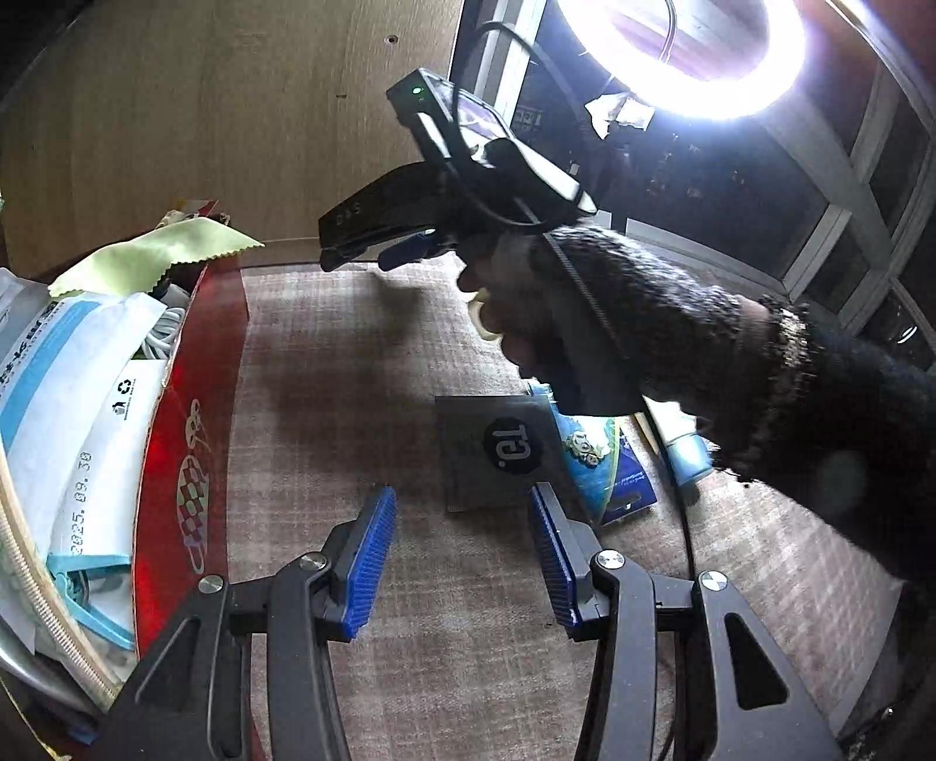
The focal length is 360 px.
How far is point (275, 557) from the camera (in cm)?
14.6
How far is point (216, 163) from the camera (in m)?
0.199
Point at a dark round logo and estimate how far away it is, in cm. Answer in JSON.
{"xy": [512, 448], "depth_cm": 20.7}
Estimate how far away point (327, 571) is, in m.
0.072
